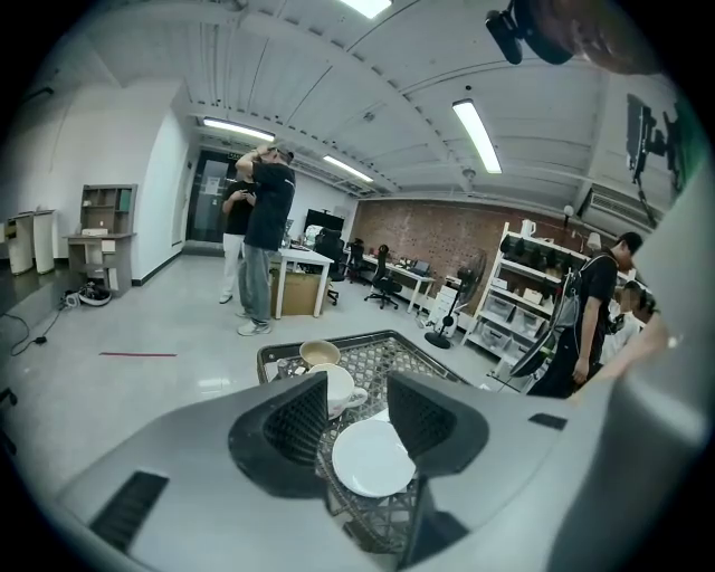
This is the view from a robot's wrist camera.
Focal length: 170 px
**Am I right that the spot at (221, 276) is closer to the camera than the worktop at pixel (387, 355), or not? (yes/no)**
no

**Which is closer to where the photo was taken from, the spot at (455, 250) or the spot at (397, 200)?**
the spot at (455, 250)

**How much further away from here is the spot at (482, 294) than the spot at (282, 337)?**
approximately 1.25 metres

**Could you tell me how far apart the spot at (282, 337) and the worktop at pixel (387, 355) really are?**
approximately 1.29 metres

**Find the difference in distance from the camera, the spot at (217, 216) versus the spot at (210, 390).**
approximately 2.94 metres

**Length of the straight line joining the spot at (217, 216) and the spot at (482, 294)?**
approximately 6.70 metres

